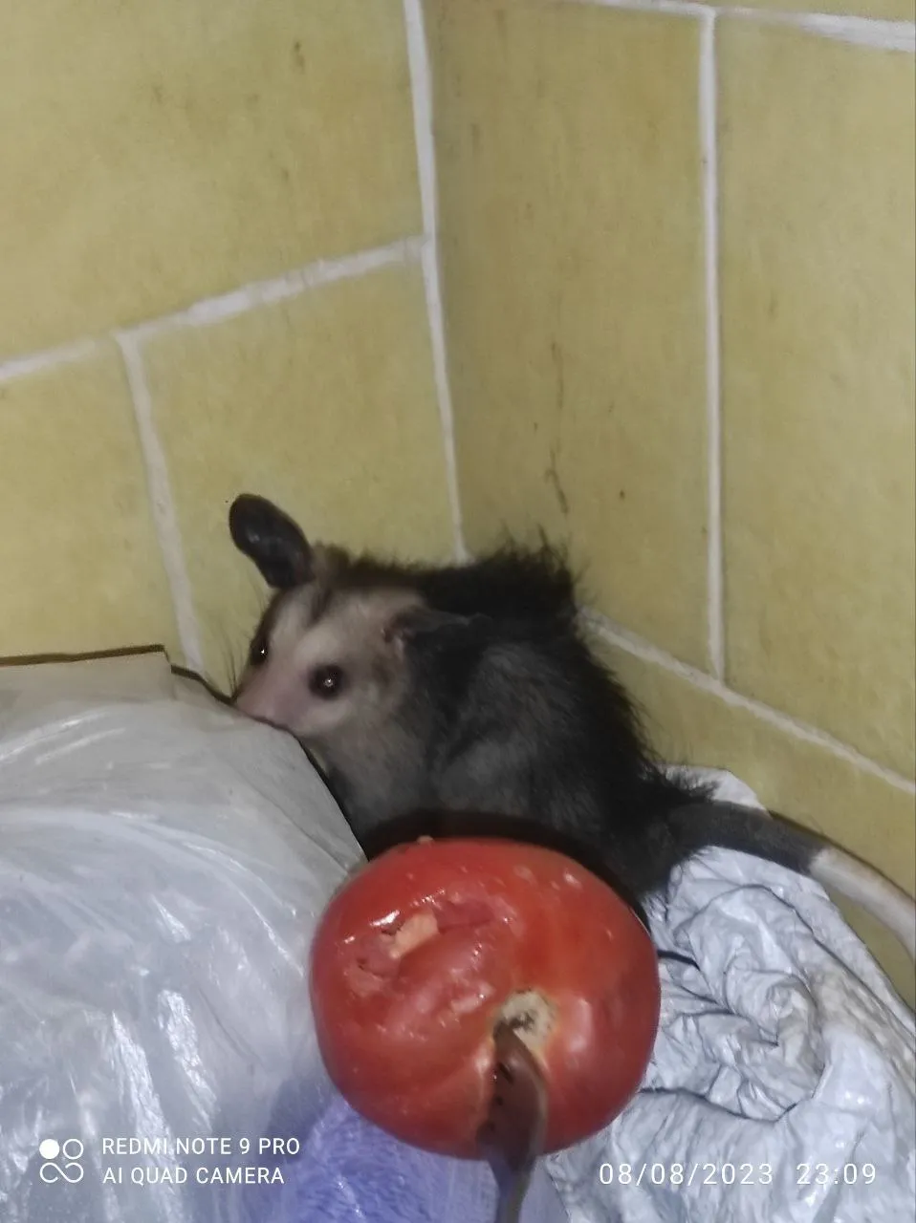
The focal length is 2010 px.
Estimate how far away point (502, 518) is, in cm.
56.3
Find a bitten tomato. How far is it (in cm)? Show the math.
Location: (476, 977)
Opposite edges: (313, 977), (658, 999)
Apparent size = sqrt((658 - 313)^2 + (999 - 977)^2) = 346 px
Physical size: about 7.3 cm
Distance = focal length * physical size / apparent size = 2010 * 7.3 / 346 = 42.4 cm
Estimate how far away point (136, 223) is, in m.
0.48
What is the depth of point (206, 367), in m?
0.51
